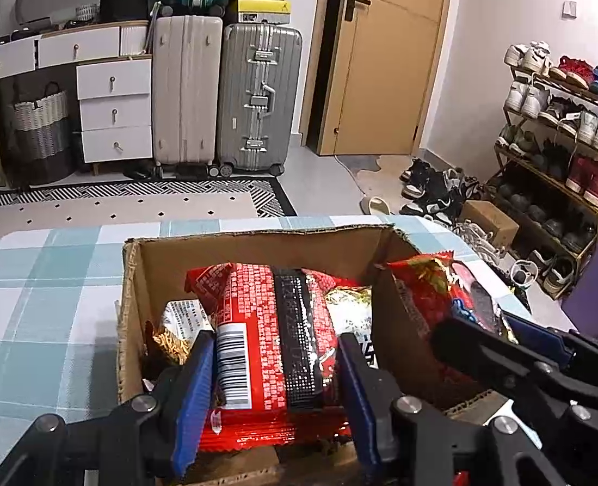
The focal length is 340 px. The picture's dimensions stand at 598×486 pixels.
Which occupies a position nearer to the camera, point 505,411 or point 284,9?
point 505,411

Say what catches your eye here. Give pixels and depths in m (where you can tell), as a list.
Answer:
- open cardboard box [254, 253]: 0.325 m
- Oreo pack [439, 288]

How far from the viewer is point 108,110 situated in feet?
6.110

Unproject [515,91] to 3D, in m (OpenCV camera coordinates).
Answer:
(1.561, -1.089, 1.849)

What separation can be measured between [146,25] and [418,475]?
7.648 ft

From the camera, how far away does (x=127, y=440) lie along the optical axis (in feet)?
0.186

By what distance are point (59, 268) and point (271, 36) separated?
2.042 metres

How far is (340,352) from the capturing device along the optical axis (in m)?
0.109

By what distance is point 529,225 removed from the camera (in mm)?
1912

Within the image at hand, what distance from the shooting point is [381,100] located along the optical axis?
303.7 cm

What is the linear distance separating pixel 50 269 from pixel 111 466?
49.2 centimetres

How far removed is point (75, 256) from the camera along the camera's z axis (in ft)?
1.438

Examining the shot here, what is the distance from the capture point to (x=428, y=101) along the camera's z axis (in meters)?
3.239

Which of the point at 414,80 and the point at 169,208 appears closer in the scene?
the point at 169,208

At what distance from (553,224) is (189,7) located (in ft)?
9.072

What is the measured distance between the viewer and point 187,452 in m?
0.066

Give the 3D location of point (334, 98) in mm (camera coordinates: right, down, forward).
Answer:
(336, -1325, 2856)

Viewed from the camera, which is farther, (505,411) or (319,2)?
(319,2)
